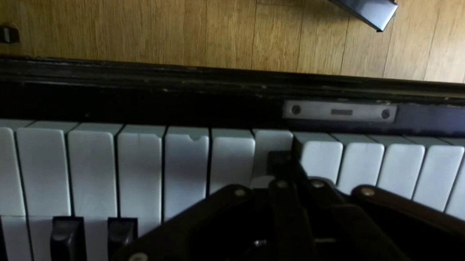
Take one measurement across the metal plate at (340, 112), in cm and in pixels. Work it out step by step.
Actual size ≈ 6.8 cm
Opposite edges: (284, 109), (395, 114)
Size in pixels = sqrt((395 - 284)^2 + (114 - 109)^2) = 111 px
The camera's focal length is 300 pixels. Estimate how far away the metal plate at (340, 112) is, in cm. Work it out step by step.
Distance from the camera = focal length * actual size / size in pixels = 300 * 6.8 / 111 = 18.4 cm
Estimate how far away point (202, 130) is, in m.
0.163
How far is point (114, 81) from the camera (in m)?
0.164
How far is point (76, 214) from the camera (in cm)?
16.0
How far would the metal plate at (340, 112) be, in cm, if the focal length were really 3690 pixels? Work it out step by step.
Distance from the camera = focal length * actual size / size in pixels = 3690 * 6.8 / 111 = 226.1 cm
